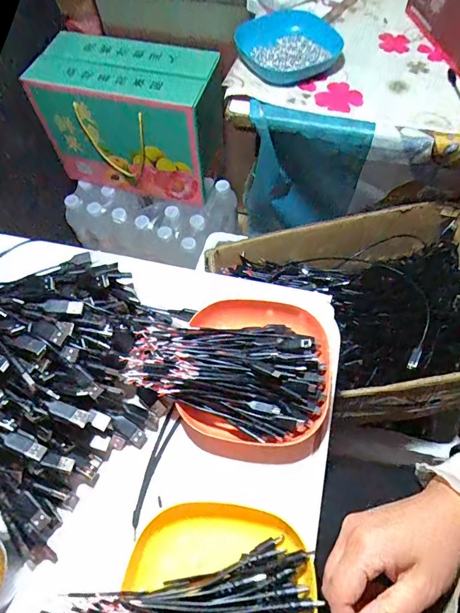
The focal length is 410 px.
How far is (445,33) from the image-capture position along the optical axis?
2.059 ft

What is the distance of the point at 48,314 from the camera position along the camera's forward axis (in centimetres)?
36.2

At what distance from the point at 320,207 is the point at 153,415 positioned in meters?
0.473

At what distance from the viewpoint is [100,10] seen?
0.735 metres

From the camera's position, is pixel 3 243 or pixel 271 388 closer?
pixel 271 388

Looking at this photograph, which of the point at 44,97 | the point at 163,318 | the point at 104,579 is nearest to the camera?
the point at 104,579

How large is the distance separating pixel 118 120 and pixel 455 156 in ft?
1.790

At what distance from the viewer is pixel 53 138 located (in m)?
0.820

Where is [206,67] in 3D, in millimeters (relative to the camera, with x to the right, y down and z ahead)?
(-40, -409, 695)

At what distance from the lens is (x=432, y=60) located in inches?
22.75

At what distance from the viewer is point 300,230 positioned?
656mm

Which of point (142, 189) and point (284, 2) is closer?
point (284, 2)

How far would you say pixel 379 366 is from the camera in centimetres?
57.7

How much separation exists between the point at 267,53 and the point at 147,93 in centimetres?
21.9

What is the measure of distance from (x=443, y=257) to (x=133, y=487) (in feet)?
1.916

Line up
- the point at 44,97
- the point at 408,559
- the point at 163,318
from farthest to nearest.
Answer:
the point at 44,97 > the point at 163,318 > the point at 408,559

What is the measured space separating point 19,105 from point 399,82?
0.685 m

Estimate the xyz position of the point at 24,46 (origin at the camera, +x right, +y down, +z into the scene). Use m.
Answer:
(-0.395, -0.498, 0.780)

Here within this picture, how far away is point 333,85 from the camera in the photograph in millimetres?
557

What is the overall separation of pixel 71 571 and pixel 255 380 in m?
0.216

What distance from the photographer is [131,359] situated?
36.8 cm

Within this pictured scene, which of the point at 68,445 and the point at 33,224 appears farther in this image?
the point at 33,224

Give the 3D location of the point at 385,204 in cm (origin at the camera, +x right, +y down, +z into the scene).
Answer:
(25.4, -16.6, 66.3)
